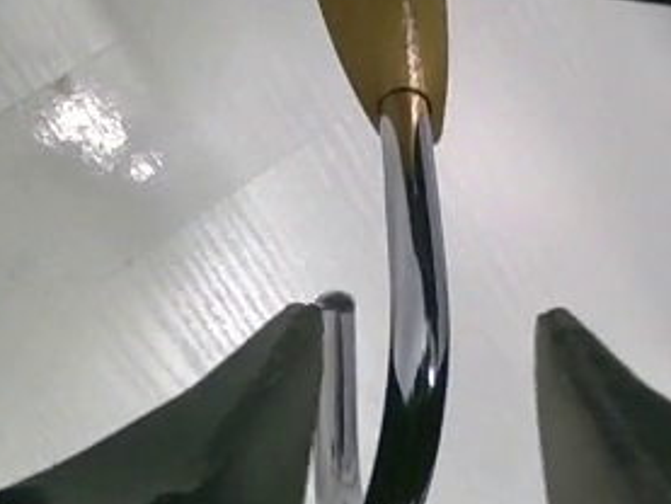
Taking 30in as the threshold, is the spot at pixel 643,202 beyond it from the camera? No
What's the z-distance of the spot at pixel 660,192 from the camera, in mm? Around 303mm
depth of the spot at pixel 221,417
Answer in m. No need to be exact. Around 0.10m
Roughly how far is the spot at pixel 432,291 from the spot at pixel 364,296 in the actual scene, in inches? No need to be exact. Around 6in
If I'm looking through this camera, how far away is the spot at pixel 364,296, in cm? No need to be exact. Around 27cm
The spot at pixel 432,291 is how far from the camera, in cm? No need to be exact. Around 12cm
